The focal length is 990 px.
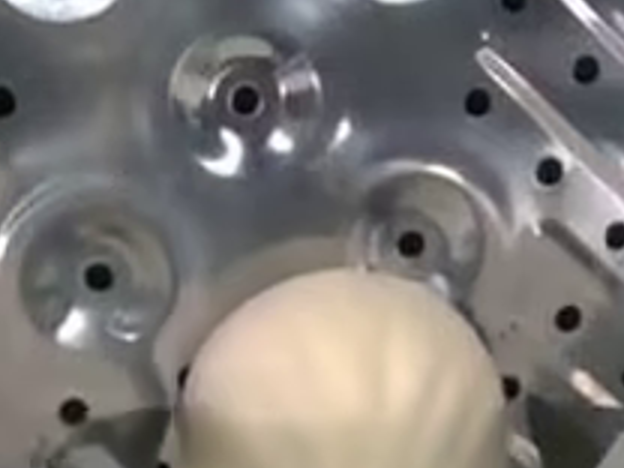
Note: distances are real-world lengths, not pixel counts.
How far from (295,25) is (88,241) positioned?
2.61 inches

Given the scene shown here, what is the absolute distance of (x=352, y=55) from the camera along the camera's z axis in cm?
22.1

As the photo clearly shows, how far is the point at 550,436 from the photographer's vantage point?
0.695 feet

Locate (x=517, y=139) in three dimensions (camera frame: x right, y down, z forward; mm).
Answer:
(48, -22, 232)

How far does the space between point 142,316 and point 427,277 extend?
0.220ft

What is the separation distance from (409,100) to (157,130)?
57mm

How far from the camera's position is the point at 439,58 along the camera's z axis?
0.225m

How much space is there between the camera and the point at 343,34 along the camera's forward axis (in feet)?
0.721

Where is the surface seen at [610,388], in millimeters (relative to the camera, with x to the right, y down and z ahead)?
(75, 38, 247)

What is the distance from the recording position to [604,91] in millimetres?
233

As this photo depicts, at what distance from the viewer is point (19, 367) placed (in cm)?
22.8

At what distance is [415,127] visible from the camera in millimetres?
227

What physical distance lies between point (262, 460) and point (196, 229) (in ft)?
0.174

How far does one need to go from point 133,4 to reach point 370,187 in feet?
0.218

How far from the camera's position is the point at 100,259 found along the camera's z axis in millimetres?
222

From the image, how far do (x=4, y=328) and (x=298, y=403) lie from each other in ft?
0.221

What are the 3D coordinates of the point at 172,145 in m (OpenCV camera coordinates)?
(-0.031, -0.020, 0.219)

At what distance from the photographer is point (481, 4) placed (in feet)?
0.734
